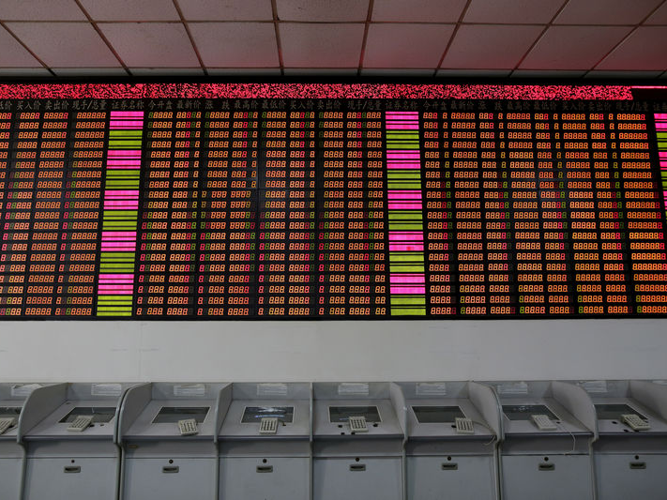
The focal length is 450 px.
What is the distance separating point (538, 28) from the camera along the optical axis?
313cm

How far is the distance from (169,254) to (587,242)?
125 inches

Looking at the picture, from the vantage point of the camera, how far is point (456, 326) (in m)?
3.42

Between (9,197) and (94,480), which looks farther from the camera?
(9,197)

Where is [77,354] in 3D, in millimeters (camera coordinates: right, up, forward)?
(-1901, -773, 3314)

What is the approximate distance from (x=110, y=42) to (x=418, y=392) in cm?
337

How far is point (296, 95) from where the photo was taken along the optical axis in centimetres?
362

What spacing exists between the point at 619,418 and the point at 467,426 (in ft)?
3.62

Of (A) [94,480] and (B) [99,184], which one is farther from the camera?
(B) [99,184]

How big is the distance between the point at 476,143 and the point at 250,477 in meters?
2.93

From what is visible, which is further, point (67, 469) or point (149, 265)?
point (149, 265)

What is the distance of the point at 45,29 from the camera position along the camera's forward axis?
119 inches

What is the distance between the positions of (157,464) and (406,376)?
5.93ft

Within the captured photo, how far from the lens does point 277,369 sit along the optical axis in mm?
3364

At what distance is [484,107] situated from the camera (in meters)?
3.65

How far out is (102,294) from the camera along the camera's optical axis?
3.32 meters

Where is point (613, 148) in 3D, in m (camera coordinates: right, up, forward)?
(2.21, 0.80, 3.61)

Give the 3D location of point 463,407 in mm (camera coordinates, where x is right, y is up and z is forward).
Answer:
(924, -1119, 3230)

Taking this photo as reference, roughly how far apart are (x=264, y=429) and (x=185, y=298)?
1133mm

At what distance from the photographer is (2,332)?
3300mm

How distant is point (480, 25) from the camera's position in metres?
3.09
